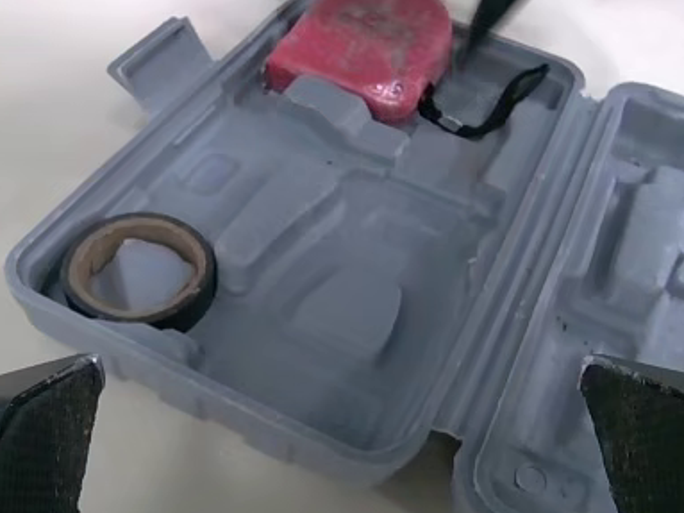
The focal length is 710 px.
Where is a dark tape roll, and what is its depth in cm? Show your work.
Position in the image: (88, 254)
Endpoints: (65, 256), (215, 279)
Apparent span = sqrt((215 - 65)^2 + (279 - 256)^2) = 152 px
Actual span ≈ 4.3 cm
Depth = focal length * actual span / apparent span = 710 * 4.3 / 152 = 20.1 cm
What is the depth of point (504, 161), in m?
0.238
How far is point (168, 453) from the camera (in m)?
0.180
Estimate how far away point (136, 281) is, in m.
0.200
